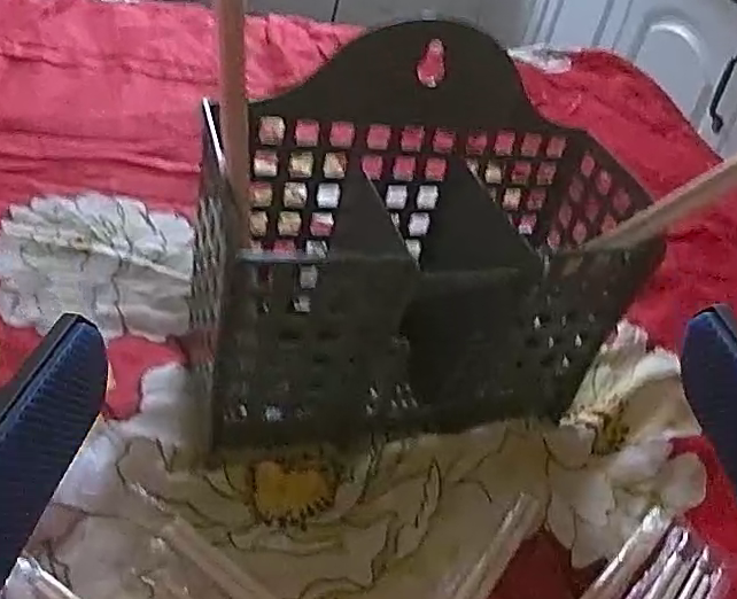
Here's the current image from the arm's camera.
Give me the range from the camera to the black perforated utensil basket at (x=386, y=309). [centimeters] 24.5 centimeters, roughly.
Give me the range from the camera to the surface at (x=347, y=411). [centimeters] 28.1 centimeters, roughly.
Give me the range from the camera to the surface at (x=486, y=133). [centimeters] 29.9 centimeters, roughly.
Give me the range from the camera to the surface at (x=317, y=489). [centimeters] 26.9 centimeters, roughly.
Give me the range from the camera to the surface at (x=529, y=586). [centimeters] 26.1 centimeters, roughly.
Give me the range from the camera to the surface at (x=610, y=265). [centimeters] 27.3 centimeters, roughly.
